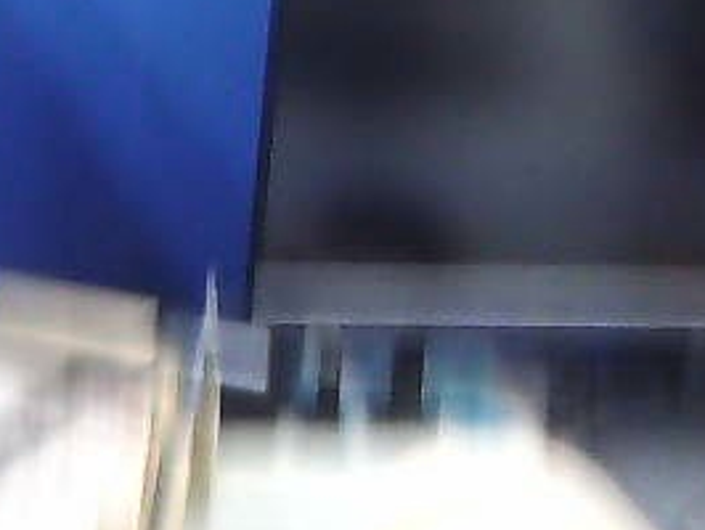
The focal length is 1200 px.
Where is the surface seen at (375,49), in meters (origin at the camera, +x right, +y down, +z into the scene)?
(0.010, -0.087, 0.483)

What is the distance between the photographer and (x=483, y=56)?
19.49 inches

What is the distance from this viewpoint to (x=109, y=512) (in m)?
0.487

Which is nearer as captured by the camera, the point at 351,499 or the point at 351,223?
the point at 351,223

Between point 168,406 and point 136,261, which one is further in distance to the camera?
point 136,261

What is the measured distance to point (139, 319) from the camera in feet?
1.574

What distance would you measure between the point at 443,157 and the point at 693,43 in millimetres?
114

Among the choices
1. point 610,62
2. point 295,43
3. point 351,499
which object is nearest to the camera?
point 295,43

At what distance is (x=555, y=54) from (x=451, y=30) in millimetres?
47

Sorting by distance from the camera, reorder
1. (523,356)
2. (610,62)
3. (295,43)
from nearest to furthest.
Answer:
(295,43) → (610,62) → (523,356)

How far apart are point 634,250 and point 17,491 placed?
28.7 centimetres

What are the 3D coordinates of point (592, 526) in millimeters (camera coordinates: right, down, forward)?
(93, 100, 498)

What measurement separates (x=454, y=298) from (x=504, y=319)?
0.089ft

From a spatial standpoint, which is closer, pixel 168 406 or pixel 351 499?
pixel 168 406

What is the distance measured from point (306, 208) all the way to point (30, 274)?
225 millimetres

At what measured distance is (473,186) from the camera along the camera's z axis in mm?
524

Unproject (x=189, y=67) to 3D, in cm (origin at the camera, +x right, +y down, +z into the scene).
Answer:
(-8.5, -10.3, 62.2)

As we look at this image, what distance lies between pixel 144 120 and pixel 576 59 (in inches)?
9.48

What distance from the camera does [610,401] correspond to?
2.379 feet

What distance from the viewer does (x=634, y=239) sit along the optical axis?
1.817 ft

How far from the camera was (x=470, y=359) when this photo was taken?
0.706m

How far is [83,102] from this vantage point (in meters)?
0.620

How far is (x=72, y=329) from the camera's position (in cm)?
48.0
